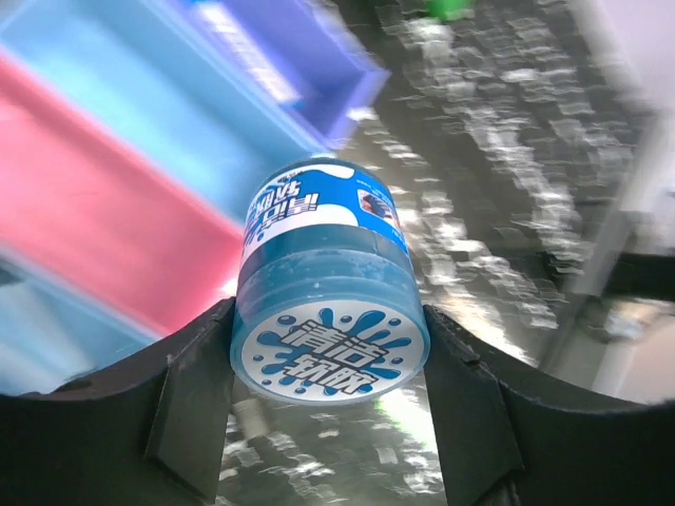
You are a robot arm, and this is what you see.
How far does the surface at (x=120, y=254) sit from the blue roll at (x=329, y=316), in centimetres? Roughly is fine. Reply in plain English. -> The distance of the blue roll at (x=329, y=316) from the surface at (x=120, y=254) is about 21 cm.
How much more distant from the viewpoint is the containers at (x=116, y=179) than the surface at (x=283, y=217), in centimetres? Roughly is fine. Reply in plain English. -> Along the optical axis, the containers at (x=116, y=179) is offset behind the surface at (x=283, y=217) by 13 cm.
In this image, which is closer: the surface at (x=238, y=283) or the blue roll at (x=329, y=316)? Reply in plain English. -> Checking the surface at (x=238, y=283) against the blue roll at (x=329, y=316), the one with less depth is the blue roll at (x=329, y=316).
